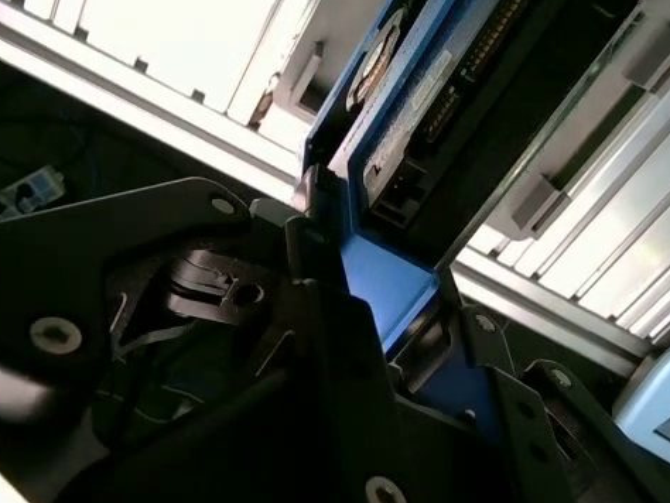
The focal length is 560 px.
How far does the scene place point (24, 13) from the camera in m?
0.34

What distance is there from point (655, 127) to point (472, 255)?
146 mm

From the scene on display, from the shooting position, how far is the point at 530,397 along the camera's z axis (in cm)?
10.2

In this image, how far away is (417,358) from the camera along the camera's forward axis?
0.13 m

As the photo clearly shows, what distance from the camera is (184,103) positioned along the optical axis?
1.201ft

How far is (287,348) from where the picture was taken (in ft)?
0.30

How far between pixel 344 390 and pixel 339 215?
0.233 feet

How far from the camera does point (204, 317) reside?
107 millimetres

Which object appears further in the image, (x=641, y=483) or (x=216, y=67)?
(x=216, y=67)

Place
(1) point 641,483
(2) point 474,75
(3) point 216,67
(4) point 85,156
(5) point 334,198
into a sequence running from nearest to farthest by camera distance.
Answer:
(1) point 641,483 < (2) point 474,75 < (5) point 334,198 < (3) point 216,67 < (4) point 85,156

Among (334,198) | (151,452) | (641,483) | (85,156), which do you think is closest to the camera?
(151,452)

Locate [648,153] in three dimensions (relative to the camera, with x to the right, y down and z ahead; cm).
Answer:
(21.3, -6.7, 38.6)

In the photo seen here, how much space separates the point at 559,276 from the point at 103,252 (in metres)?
0.41

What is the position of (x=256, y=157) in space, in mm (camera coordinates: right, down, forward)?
(-54, -65, 387)

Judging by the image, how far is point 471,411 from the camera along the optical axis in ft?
0.33

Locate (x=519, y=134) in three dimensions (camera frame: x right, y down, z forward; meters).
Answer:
(0.040, -0.025, 0.122)

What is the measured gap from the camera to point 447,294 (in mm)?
133

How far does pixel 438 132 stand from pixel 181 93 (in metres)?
0.28

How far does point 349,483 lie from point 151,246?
0.05 meters

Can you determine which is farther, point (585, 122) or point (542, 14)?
point (585, 122)

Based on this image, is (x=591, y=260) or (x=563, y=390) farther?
(x=591, y=260)

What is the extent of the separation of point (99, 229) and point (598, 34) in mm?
100

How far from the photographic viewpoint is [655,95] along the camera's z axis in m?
0.34
